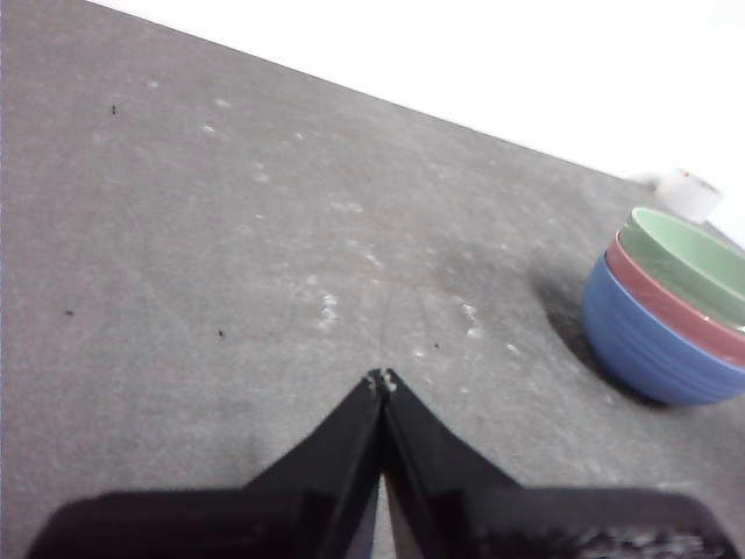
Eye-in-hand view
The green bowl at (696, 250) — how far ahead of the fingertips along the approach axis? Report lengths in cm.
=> 32
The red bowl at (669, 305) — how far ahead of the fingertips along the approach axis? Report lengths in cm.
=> 21
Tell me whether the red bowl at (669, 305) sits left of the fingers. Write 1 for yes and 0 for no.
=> 0
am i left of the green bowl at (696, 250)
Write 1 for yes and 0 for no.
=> 1
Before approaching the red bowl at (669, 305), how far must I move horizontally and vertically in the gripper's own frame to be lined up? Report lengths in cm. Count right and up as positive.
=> 19, -7
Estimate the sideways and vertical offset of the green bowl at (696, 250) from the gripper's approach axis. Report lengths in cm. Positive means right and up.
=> 27, -7
